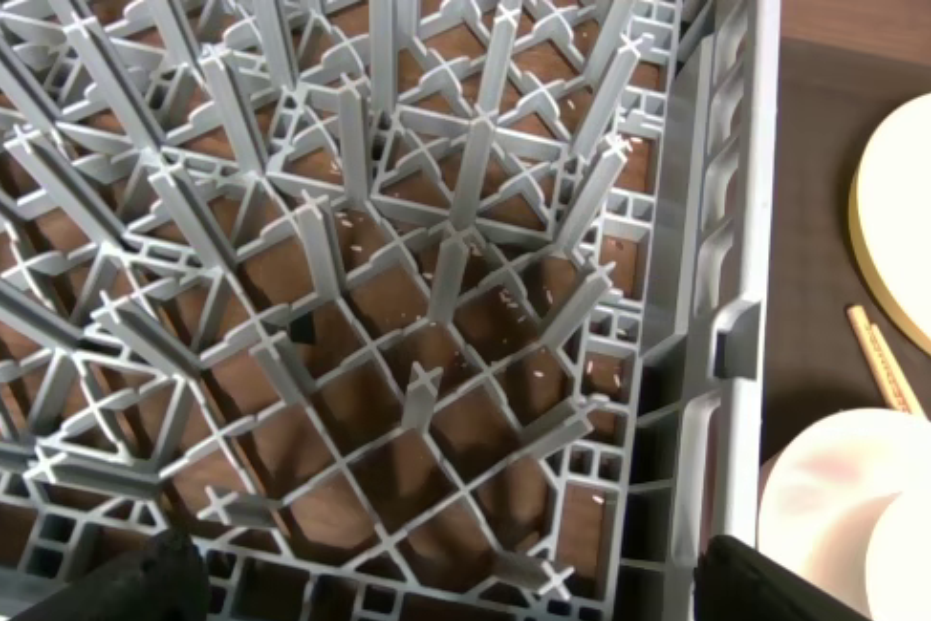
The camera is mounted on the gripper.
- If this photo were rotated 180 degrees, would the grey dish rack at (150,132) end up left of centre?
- No
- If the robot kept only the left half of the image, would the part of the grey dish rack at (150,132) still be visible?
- Yes
